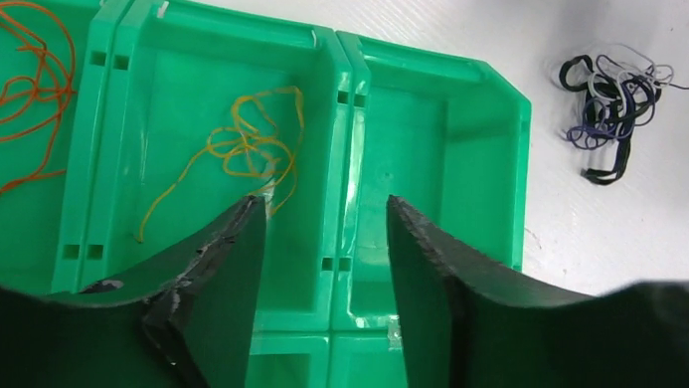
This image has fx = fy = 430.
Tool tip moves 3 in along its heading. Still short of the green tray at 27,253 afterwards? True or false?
False.

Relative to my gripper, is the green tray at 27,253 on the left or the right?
left

